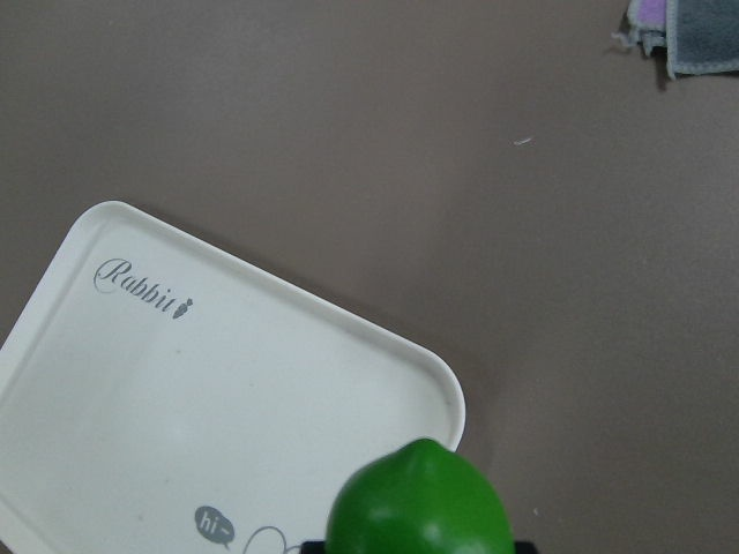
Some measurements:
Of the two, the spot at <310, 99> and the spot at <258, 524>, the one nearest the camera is the spot at <258, 524>.
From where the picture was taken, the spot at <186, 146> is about 38.8 cm away.
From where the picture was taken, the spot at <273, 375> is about 31.4 cm away.
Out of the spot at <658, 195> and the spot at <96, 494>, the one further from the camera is the spot at <96, 494>.
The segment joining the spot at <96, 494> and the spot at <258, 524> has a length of 11.3 cm.
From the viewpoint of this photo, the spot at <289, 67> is 37.9 cm away.
